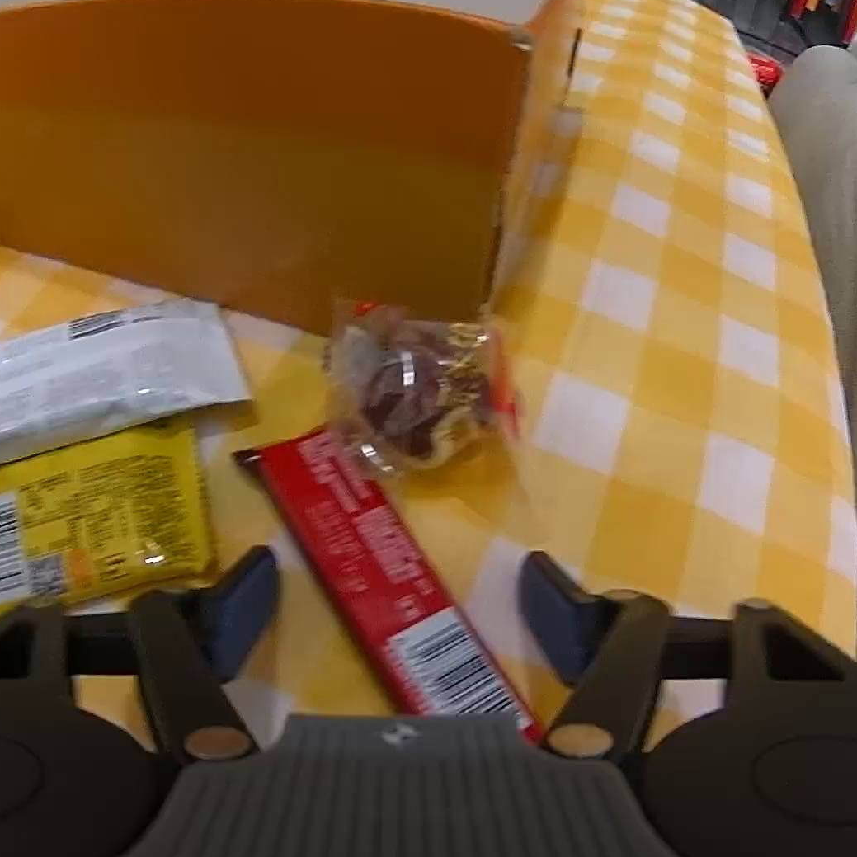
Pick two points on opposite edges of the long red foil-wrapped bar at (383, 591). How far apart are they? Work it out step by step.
Actual size ~ 2.6 cm
Endpoints: (342, 619), (429, 562)
Size in the image = sqrt((429 - 342)**2 + (619 - 562)**2) = 104 px
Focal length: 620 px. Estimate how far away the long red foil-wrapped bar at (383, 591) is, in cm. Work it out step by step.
Distance = focal length * actual size / size in the image = 620 * 2.6 / 104 = 15.5 cm
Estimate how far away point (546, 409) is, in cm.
19.4
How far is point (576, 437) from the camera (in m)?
0.19
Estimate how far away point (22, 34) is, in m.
0.13
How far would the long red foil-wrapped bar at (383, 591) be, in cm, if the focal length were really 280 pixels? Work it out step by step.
Distance = focal length * actual size / size in the image = 280 * 2.6 / 104 = 7.0 cm
